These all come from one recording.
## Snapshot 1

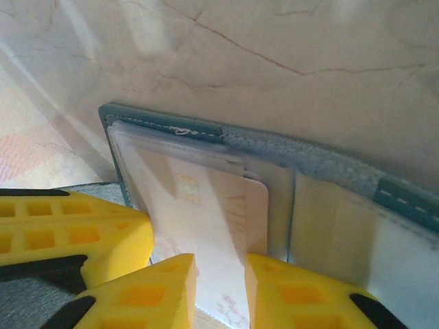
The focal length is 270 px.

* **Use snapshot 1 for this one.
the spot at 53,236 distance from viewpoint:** 8.6 cm
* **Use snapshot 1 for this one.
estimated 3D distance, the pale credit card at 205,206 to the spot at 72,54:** 7.9 cm
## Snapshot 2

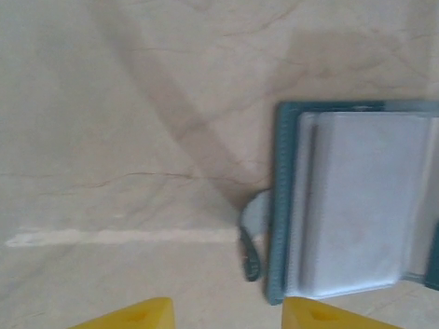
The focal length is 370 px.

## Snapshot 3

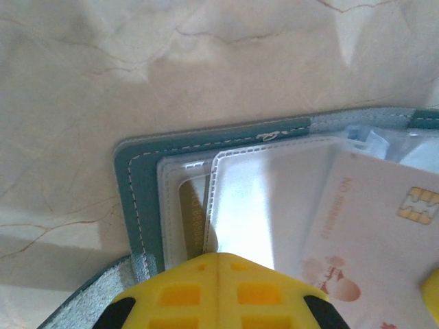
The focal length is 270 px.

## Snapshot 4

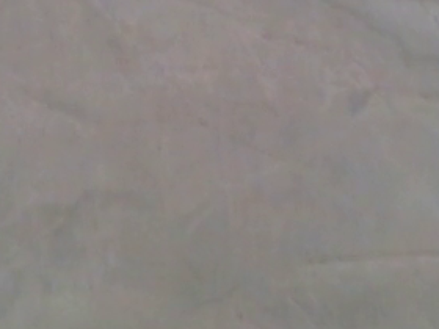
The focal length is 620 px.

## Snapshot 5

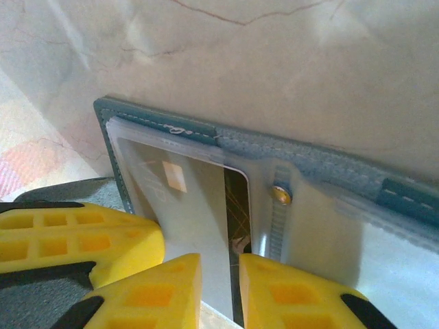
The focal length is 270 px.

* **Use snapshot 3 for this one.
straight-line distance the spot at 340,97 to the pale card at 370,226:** 4.1 cm
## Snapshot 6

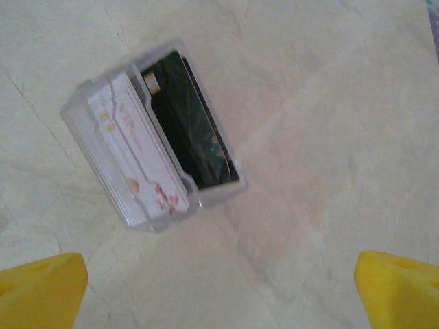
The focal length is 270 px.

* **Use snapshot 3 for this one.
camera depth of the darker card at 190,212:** 7.9 cm
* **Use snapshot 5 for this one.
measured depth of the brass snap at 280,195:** 7.1 cm
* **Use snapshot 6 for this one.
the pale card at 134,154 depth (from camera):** 17.8 cm
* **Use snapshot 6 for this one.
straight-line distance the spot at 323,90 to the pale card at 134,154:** 20.5 cm
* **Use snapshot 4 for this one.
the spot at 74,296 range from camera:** 14.8 cm
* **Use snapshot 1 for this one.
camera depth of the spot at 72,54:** 10.4 cm
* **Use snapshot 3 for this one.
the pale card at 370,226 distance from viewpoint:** 8.0 cm
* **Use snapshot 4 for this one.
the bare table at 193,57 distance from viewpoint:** 18.2 cm
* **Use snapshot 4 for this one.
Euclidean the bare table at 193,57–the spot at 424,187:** 7.4 cm
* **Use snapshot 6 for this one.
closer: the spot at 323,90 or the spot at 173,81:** the spot at 173,81
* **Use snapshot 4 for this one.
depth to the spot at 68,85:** 17.4 cm
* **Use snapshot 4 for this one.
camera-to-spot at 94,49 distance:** 18.0 cm
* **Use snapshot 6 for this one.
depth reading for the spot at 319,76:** 27.4 cm
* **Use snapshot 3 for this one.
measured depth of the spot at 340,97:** 8.6 cm
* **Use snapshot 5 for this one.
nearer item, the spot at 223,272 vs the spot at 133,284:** the spot at 133,284
